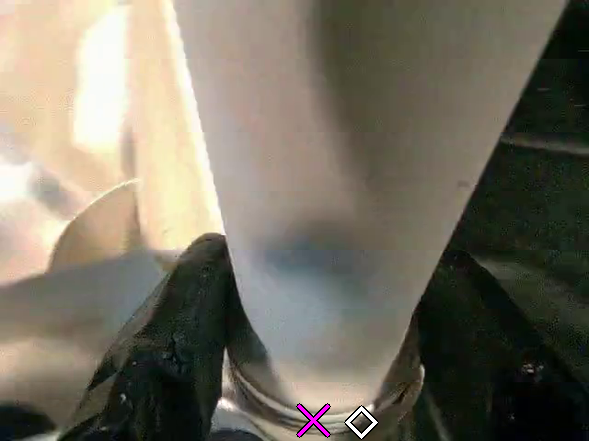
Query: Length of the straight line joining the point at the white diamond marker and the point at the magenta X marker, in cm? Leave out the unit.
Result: 1.3
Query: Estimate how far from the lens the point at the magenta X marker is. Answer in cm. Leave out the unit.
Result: 9.5
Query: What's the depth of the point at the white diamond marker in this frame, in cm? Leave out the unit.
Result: 9.5
